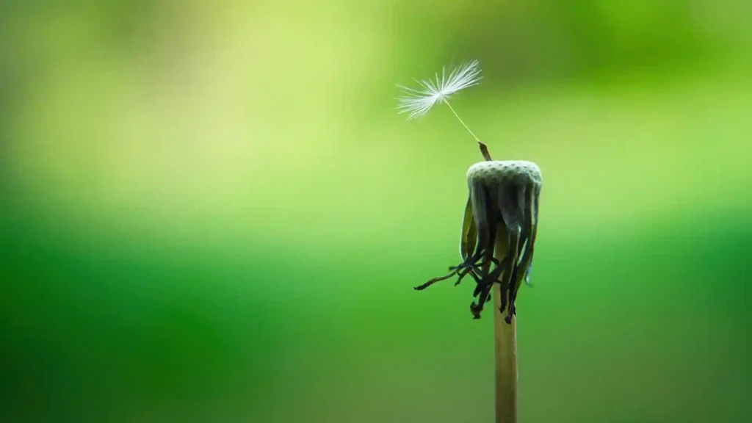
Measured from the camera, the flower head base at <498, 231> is 6.4 centimeters away.
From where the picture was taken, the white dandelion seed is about 8.0 centimeters away.
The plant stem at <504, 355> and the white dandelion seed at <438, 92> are 3.4 centimeters apart.
